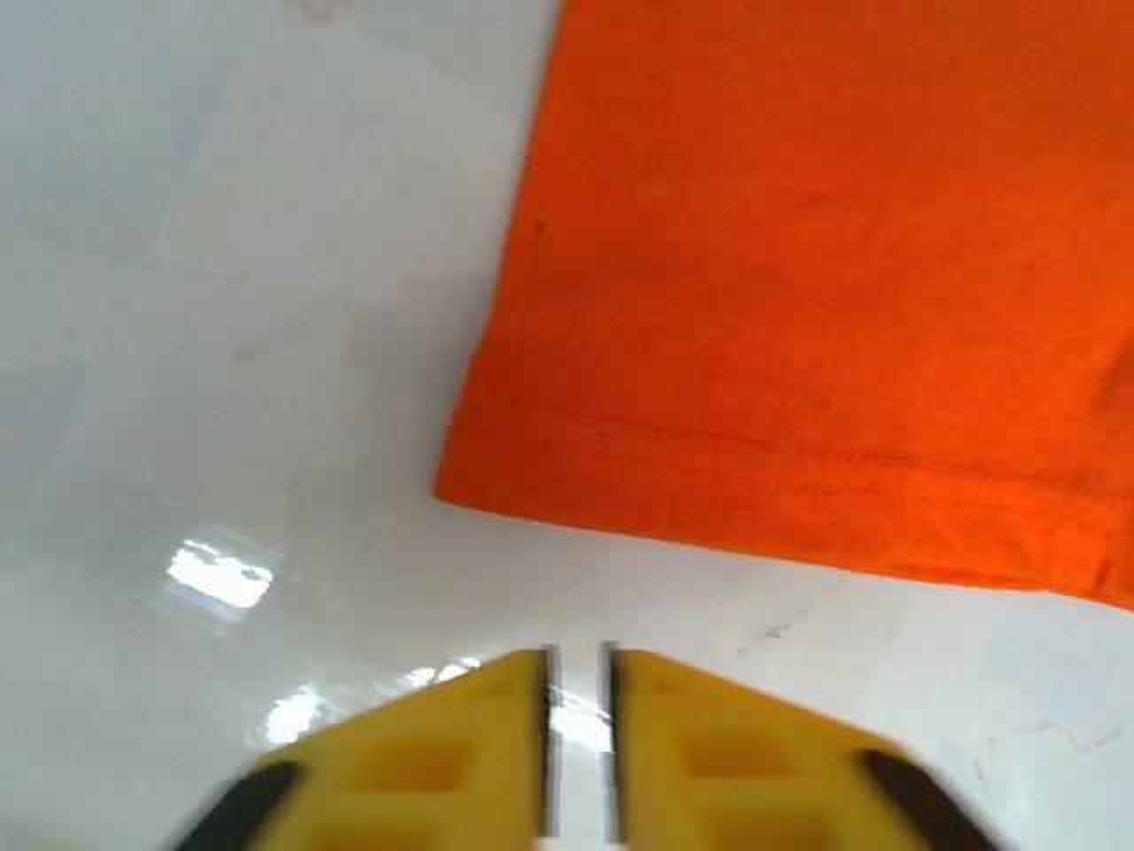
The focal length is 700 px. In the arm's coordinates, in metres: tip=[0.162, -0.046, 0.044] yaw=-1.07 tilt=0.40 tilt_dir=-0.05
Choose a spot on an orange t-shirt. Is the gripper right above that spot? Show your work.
Orange t-shirt: at (812, 320)
Where the gripper would land: (538, 598)
Error right in the picture: about 0.051 m
Error up in the picture: about 0.050 m
Picture right, in the arm's axes = (cos(yaw), sin(yaw)) = (cos(-1.07), sin(-1.07)) = (0.480, -0.877)
Picture up, in the arm's axes = (-sin(yaw), cos(yaw)) = (0.877, 0.480)
Move = error right * picture right + error up * picture up = 0.051 * (0.480, -0.877) + 0.050 * (0.877, 0.480) = (0.068, -0.021) m
Target = tip + move = (0.162, -0.046) + (0.068, -0.021) = (0.230, -0.067) m
Length of the move = sqrt(0.068^2 + (-0.021)^2) = 0.071 m
Lined up (within 0.02 m)? 0.071 >= 0.02, so no
